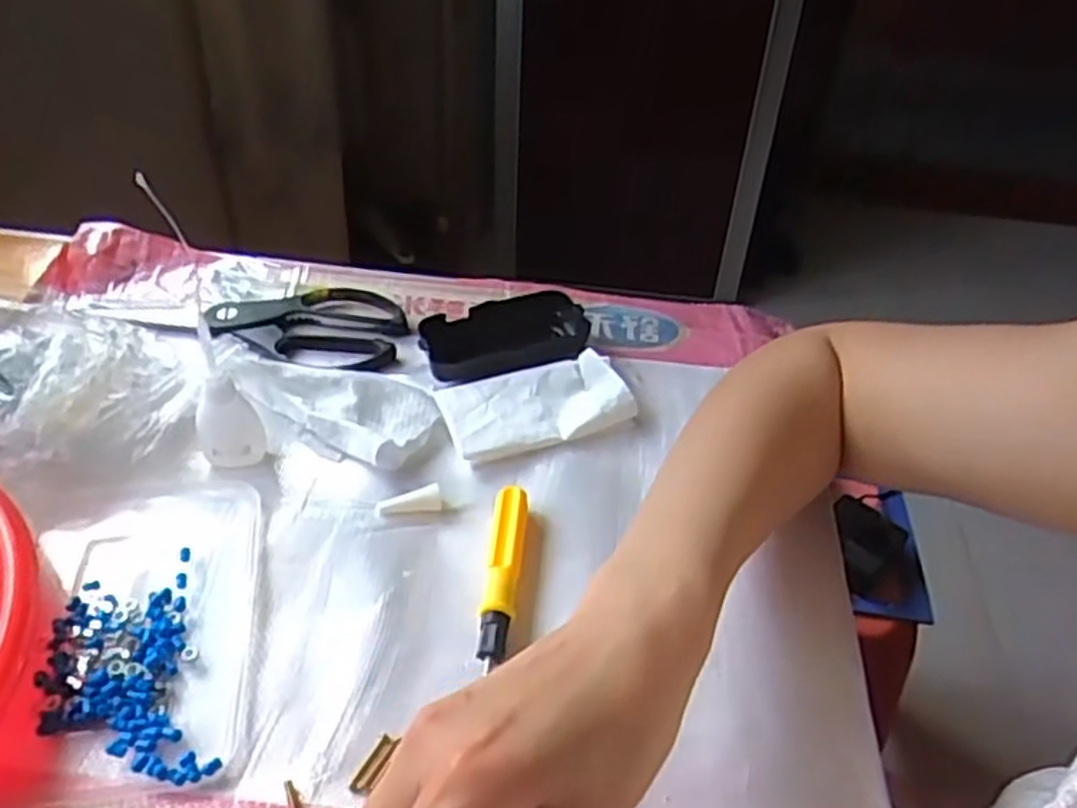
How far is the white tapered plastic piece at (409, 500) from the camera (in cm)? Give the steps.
Edges: (376, 515), (442, 495)
Physical size across the view ~ 3.7 cm
Size in the image = sqrt((442 - 376)**2 + (515 - 495)**2) = 69 px
Focal length ~ 870 px
Depth = focal length * physical size / size in the image = 870 * 3.7 / 69 = 46.7 cm
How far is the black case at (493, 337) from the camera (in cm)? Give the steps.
Edges: (426, 355), (588, 318)
Physical size across the view ~ 10.9 cm
Size in the image = sqrt((588 - 426)**2 + (355 - 318)**2) = 166 px
Depth = focal length * physical size / size in the image = 870 * 10.9 / 166 = 57.1 cm
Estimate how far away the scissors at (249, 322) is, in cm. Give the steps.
Edges: (116, 316), (406, 316)
Physical size across the view ~ 19.7 cm
Size in the image = 406 - 116 = 290 px
Depth = focal length * physical size / size in the image = 870 * 19.7 / 290 = 59.1 cm
